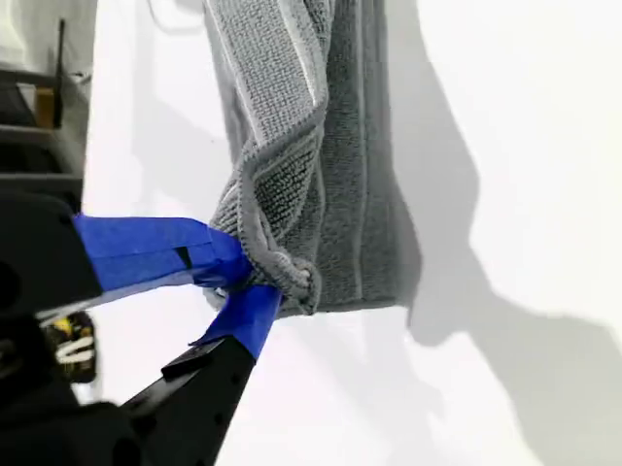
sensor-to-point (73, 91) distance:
2308 mm.
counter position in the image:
(505, 97)
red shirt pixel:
Not in view.
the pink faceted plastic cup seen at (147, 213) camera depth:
No pink faceted plastic cup visible.
